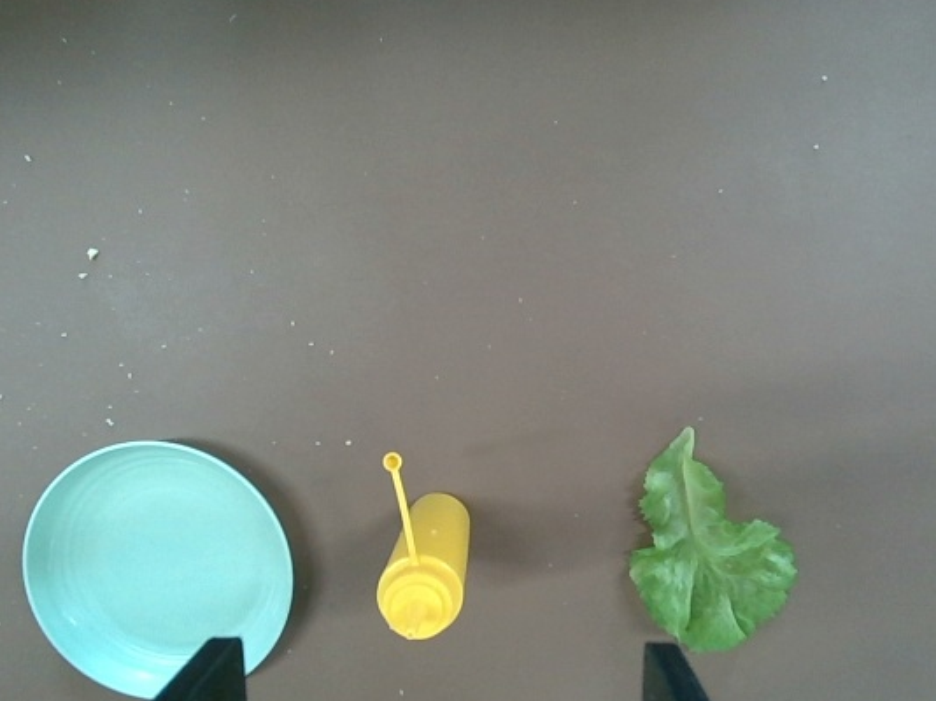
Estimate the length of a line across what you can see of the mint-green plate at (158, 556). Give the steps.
Real size: about 19.5 cm
Edges: (28, 597), (283, 532)
Size in pixels = sqrt((283 - 28)^2 + (597 - 532)^2) = 263 px
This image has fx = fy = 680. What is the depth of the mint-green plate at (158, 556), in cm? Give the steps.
Depth = focal length * real size / size in pixels = 680 * 19.5 / 263 = 50.4 cm
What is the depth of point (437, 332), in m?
0.49
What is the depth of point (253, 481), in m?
0.51
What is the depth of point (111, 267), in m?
0.48
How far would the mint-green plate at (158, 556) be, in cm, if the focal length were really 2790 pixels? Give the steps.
Depth = focal length * real size / size in pixels = 2790 * 19.5 / 263 = 206.9 cm
